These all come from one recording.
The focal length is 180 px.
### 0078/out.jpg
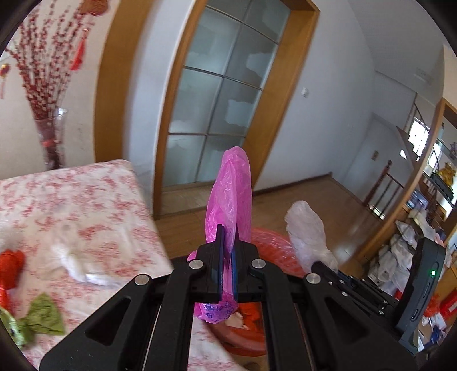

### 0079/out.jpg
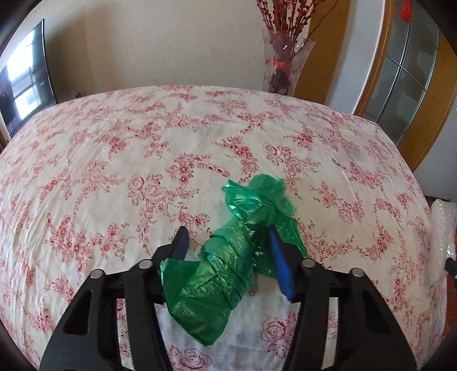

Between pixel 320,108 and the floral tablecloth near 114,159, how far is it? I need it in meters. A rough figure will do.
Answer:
0.4 meters.
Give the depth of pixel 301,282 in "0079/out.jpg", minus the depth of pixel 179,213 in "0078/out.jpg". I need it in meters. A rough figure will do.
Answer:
-1.3 meters.
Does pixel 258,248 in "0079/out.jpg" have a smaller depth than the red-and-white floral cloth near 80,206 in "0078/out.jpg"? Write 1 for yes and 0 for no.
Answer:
1
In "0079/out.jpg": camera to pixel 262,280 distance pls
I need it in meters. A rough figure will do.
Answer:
0.1 meters.
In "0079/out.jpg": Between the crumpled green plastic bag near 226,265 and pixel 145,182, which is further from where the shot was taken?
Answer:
Pixel 145,182.
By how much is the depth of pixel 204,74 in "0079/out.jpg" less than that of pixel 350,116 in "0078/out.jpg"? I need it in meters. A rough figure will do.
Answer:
1.7 meters.
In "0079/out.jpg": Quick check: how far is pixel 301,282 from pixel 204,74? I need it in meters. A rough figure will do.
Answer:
0.8 meters.
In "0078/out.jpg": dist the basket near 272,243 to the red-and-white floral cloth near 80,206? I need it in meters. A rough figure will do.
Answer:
0.5 meters.
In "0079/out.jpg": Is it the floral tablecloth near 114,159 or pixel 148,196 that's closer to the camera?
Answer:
Pixel 148,196.
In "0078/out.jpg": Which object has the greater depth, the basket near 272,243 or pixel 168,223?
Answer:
Pixel 168,223.
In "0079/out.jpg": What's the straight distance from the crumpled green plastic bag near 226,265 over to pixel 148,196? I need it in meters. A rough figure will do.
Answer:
0.1 meters.
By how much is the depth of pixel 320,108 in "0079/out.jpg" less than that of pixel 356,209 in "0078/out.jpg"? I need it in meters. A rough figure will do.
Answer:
2.3 meters.
